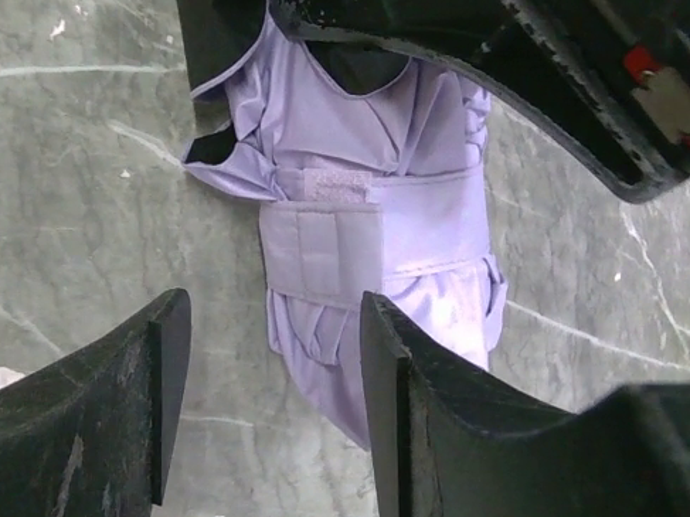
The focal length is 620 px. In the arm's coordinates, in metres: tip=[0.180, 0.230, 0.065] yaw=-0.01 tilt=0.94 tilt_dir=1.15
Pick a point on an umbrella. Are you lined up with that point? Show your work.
Umbrella: pixel (374, 248)
Spot straight below the gripper: (195, 280)
Gap right in the image ≈ 0.032 m
Gap up in the image ≈ 0.012 m
Image right, in the arm's axes = (cos(yaw), sin(yaw)) = (cos(-0.01), sin(-0.01)) = (1.000, -0.010)
Image up, in the arm's axes = (-sin(yaw), cos(yaw)) = (0.010, 1.000)
Move = gap right · image right + gap up · image up = 0.032 · (1.000, -0.010) + 0.012 · (0.010, 1.000) = (0.032, 0.012) m
New position = tip + move = (0.180, 0.230) + (0.032, 0.012) = (0.212, 0.242) m
Length of the move = √(0.032² + 0.012²) = 0.034 m
Lined up (within 0.02 m)? 0.034 ≥ 0.02, so no
